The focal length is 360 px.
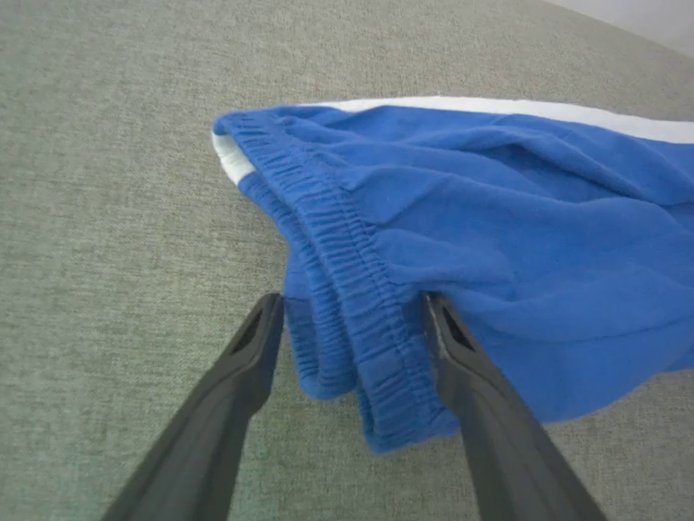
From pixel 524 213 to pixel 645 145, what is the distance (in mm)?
101

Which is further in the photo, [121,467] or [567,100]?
[567,100]

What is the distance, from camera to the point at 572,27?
0.868 ft

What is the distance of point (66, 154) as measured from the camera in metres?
0.133

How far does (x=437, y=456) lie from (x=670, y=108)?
0.298 metres

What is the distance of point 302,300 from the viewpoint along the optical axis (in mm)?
112

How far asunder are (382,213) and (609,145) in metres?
0.131

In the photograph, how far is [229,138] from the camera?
12.6 cm

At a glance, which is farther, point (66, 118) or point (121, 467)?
point (66, 118)

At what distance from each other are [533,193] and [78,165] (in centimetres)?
17.1

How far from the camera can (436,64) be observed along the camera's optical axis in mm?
194

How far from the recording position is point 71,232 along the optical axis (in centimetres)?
12.4

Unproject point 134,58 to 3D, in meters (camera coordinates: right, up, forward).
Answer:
(-0.093, 0.088, 0.155)

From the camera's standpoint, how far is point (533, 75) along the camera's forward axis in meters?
0.212

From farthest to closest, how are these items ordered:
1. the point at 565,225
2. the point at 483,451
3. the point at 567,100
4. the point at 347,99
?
the point at 567,100
the point at 347,99
the point at 565,225
the point at 483,451

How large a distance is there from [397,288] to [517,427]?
0.165 feet

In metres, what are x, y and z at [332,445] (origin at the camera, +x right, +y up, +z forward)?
(-0.005, -0.061, 0.119)

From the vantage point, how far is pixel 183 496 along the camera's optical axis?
5.5cm

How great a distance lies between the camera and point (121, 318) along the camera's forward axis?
0.387ft

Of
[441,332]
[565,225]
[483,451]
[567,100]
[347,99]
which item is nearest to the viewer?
[483,451]

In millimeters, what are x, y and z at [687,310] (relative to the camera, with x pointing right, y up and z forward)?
(127, -19, 124)

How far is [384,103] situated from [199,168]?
8.2cm

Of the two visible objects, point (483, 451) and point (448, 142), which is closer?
point (483, 451)
